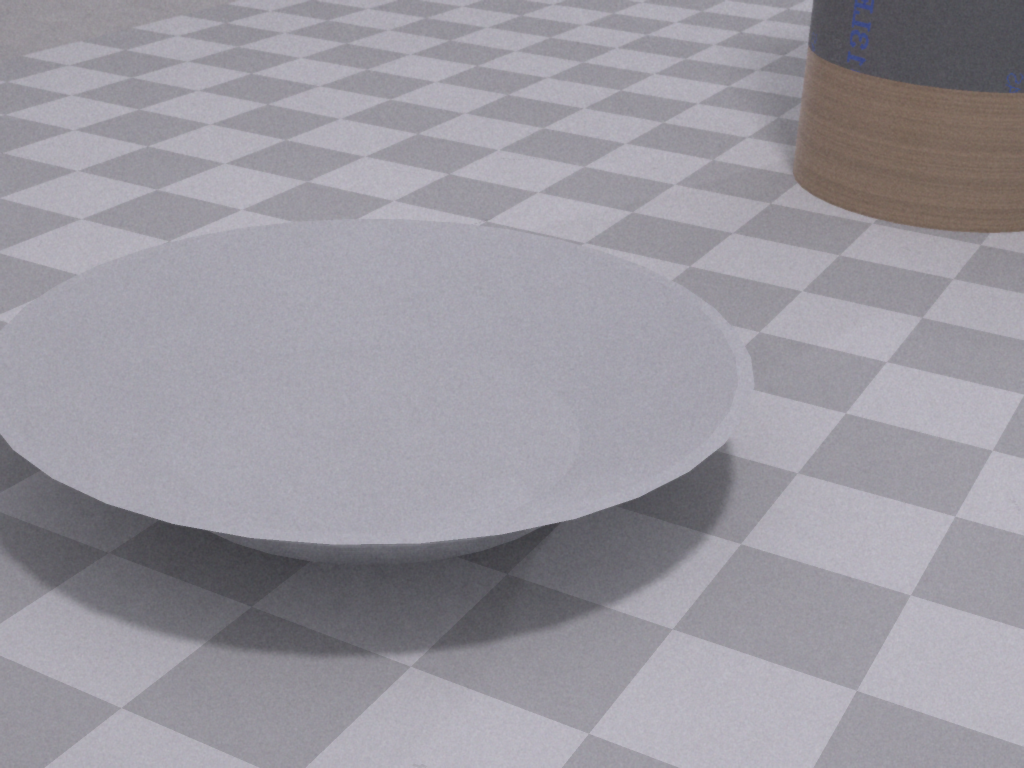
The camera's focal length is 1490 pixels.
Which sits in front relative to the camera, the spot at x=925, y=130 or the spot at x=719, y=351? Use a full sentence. Of the spot at x=925, y=130 and the spot at x=719, y=351, the shallower in depth is the spot at x=719, y=351.
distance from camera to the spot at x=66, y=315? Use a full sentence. Relative to the camera, the spot at x=66, y=315 sits at a depth of 0.296 meters.
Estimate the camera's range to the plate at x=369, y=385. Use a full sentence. The plate at x=369, y=385 has a depth from the camera of 0.307 meters.
